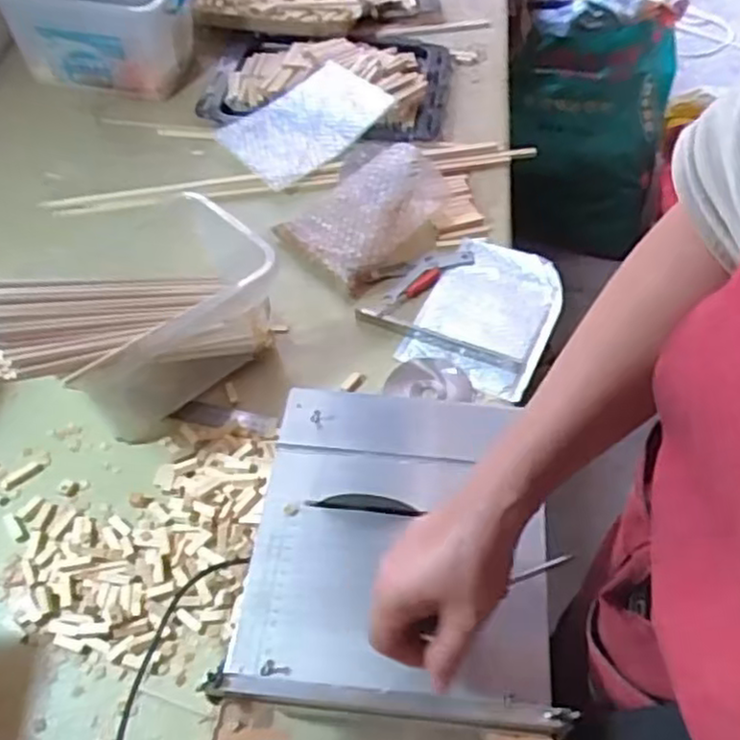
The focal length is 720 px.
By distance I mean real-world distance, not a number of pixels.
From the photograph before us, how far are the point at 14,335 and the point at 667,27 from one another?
5.846 feet

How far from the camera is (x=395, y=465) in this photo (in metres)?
0.621

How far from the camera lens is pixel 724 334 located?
27.9cm

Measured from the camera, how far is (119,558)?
2.152ft

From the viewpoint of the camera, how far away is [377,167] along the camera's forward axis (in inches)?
35.88

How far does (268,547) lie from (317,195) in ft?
1.728

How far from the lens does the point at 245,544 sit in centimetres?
64.7

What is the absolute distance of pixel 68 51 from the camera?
3.366 ft

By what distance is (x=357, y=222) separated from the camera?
87.6cm

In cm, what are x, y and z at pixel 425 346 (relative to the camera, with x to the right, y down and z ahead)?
(6.3, -2.6, 81.5)

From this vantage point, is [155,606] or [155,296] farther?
[155,296]

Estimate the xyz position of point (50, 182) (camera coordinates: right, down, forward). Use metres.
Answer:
(-0.430, -0.252, 0.965)

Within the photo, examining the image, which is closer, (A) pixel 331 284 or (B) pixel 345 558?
(B) pixel 345 558

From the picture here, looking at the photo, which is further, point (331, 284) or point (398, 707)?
point (331, 284)

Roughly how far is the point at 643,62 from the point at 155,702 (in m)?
1.808

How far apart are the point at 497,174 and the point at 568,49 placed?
35.34 inches

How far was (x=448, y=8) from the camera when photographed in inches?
50.66

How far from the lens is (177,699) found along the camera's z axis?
0.594 m

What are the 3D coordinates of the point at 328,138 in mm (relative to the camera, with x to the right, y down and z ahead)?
(-59, -329, 1014)

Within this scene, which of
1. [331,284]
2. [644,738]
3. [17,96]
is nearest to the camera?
[644,738]

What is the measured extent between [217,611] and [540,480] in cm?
34.5

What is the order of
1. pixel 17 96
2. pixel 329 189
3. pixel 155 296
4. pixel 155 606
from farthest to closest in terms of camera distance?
pixel 17 96
pixel 329 189
pixel 155 296
pixel 155 606

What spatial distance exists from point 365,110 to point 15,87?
1.749ft
